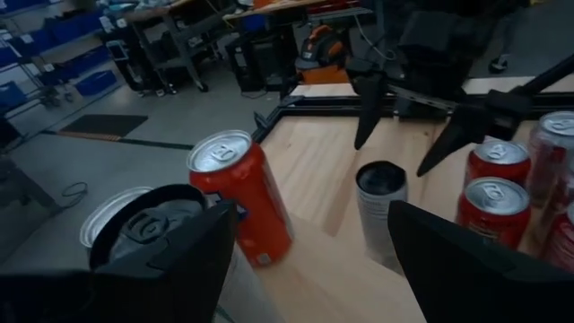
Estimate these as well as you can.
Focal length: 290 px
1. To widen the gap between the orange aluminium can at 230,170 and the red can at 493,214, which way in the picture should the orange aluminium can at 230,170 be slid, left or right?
left
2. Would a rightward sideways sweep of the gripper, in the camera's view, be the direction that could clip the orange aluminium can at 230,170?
no
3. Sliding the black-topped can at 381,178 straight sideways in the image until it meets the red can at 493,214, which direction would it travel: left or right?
right
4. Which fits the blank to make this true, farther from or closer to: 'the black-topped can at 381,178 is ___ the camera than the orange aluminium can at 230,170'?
farther from
